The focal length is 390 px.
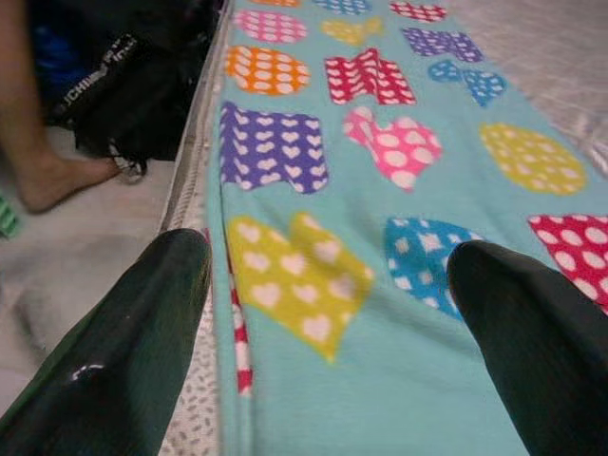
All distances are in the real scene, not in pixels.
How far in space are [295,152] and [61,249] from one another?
0.651 meters

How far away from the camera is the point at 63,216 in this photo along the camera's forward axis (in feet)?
2.812

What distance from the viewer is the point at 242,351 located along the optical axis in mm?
251

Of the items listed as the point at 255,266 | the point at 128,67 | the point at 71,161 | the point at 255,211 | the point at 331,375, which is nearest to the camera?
the point at 331,375

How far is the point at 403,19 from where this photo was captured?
2.569 ft

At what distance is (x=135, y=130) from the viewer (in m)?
0.925

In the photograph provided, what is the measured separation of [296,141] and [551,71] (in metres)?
0.569

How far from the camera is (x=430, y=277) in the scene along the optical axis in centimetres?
30.7

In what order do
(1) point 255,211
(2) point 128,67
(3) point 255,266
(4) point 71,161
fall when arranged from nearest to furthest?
(3) point 255,266, (1) point 255,211, (4) point 71,161, (2) point 128,67

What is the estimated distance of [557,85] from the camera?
66.2 centimetres

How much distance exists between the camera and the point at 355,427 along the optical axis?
224 mm

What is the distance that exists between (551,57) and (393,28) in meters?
0.319

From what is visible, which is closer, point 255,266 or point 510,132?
point 255,266

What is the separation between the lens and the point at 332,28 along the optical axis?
0.688m

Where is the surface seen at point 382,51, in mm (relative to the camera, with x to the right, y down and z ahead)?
(124, -292, 639)

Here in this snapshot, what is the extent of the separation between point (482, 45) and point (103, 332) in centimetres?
87.3

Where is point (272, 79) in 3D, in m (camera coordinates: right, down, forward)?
(-0.047, -0.200, 0.519)

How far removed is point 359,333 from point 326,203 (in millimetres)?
130

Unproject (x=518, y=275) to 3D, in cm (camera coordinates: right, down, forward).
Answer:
(4.1, 0.9, 7.5)

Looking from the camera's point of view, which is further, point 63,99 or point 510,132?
point 63,99

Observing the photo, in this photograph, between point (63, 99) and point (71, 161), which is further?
point (63, 99)

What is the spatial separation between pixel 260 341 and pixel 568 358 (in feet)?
0.697

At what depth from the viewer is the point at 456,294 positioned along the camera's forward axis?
0.100 metres
